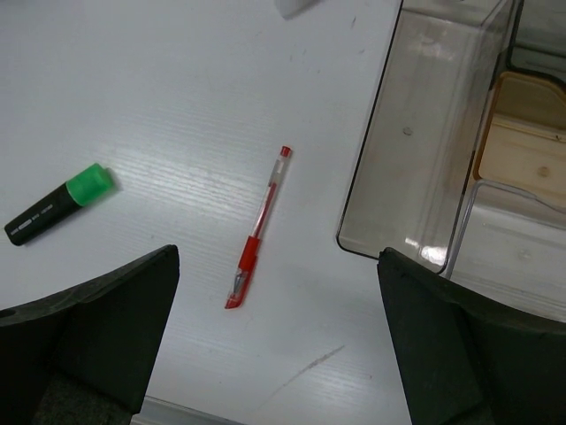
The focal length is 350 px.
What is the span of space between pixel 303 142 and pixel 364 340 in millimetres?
179

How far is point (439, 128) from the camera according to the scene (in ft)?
0.99

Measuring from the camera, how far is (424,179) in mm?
300

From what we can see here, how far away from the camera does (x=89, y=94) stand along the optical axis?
32.6cm

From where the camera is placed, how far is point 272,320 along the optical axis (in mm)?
301

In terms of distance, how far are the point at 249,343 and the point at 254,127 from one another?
0.19m

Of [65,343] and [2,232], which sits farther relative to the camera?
[2,232]

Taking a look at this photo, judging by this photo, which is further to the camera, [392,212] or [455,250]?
[392,212]

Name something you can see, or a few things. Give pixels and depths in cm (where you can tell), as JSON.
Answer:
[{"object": "smoky clear organiser", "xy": [424, 132]}, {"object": "thin red pen", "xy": [259, 232], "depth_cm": 30.6}]

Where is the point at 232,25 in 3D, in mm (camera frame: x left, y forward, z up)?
(55, 321, 172)

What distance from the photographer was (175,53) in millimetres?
322

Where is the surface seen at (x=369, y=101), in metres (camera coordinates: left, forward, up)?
(-0.070, 0.308, 0.096)

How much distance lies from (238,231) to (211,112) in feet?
0.36

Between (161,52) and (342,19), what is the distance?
0.17 m

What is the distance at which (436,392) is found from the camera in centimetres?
8.9

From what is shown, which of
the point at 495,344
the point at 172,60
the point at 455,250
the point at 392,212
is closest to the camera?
the point at 495,344

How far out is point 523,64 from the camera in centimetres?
30.0

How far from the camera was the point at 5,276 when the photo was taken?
0.32 m
